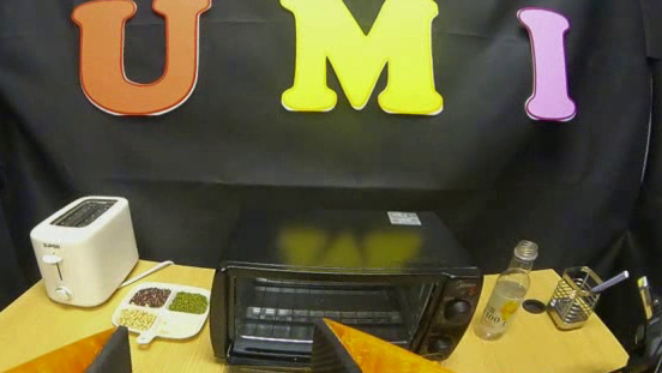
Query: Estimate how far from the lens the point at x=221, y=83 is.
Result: 68.3 cm.
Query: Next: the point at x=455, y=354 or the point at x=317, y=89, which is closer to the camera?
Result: The point at x=455, y=354.
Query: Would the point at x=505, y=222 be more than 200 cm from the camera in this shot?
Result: Nope.
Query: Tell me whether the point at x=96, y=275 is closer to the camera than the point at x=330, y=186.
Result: Yep.
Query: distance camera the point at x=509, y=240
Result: 85.1 cm.
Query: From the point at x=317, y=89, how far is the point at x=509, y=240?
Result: 59.2 cm.
